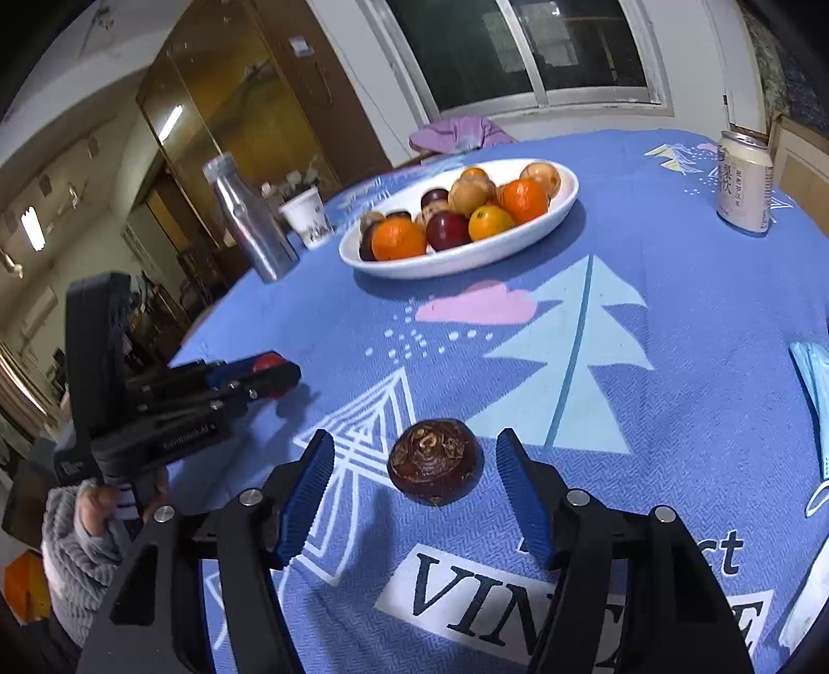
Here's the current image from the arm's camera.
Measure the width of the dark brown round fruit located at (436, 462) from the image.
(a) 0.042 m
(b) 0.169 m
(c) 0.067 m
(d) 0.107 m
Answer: a
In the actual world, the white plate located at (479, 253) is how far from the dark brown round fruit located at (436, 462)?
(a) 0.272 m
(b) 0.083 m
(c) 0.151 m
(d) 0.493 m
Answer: c
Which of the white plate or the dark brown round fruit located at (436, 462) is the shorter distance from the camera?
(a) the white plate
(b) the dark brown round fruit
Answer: b
